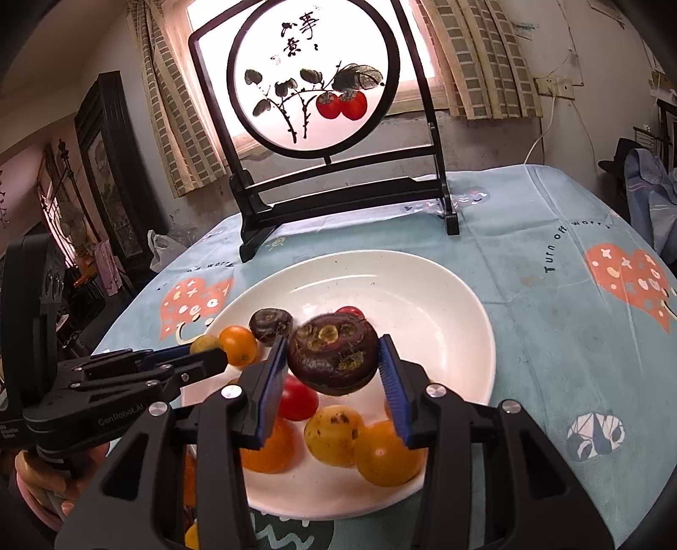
In this image, the depth of the point at (116, 246) is roughly 1371 millimetres.
The Euclidean distance from the point at (286, 121) to the point at (221, 246) measures 304 millimetres.
The camera's distance to the point at (514, 125) comes out to 674 millimetres.
From the look of it, the point at (286, 121) is 365 millimetres from the camera.
The distance separating the point at (423, 443) and the point at (514, 125) is roughly 1078 millimetres.
